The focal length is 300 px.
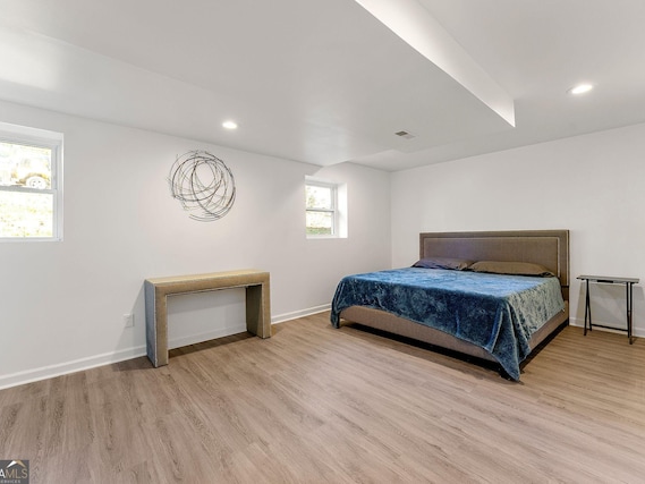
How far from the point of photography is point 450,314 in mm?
2911

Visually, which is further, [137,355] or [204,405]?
[137,355]

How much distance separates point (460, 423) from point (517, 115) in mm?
2992

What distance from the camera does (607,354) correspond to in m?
2.97

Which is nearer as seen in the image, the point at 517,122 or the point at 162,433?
the point at 162,433

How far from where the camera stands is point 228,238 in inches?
148

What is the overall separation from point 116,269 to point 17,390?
116 cm

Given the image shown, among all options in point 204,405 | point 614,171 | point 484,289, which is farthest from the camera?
point 614,171

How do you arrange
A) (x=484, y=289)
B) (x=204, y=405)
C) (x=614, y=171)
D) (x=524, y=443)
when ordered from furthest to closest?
(x=614, y=171), (x=484, y=289), (x=204, y=405), (x=524, y=443)

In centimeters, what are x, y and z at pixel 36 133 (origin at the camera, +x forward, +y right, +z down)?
(261, -251, -96)

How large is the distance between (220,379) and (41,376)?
1.55 m

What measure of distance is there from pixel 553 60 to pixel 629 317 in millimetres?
2934

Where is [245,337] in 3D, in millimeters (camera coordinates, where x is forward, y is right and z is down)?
(3660, -947, 1168)

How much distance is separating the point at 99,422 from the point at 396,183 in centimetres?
541

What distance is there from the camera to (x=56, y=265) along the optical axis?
2646 mm

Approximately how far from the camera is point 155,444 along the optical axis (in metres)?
1.75

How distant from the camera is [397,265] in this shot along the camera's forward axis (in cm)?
591

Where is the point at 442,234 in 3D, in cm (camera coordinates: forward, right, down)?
(515, 205, -14)

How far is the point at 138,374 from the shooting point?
266cm

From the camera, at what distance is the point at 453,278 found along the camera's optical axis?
12.4ft

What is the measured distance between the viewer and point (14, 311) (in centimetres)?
247

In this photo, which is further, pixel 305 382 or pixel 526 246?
pixel 526 246

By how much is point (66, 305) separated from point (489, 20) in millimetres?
3904
